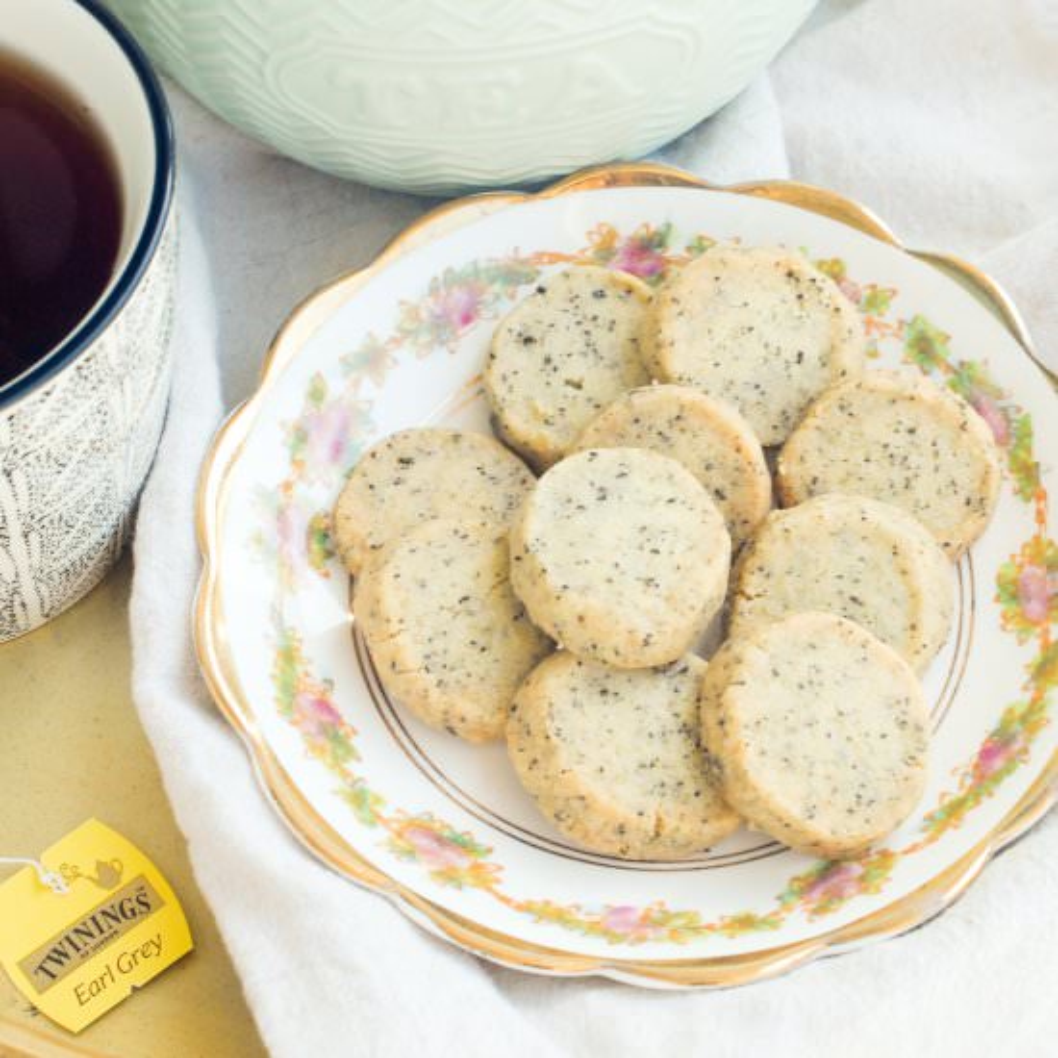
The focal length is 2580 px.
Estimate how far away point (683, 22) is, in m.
0.50
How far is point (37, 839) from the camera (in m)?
0.50
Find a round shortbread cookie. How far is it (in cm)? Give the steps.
Position in the image: (816, 733)
Edge pixels: (753, 629), (880, 837)
Size in pixels = √((880 - 753)² + (837 - 629)²) = 244 px
Actual size ≈ 4.5 cm
Distance = focal length × actual size / size in pixels = 2580 × 4.5 / 244 = 47.6 cm
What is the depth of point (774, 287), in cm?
52.7
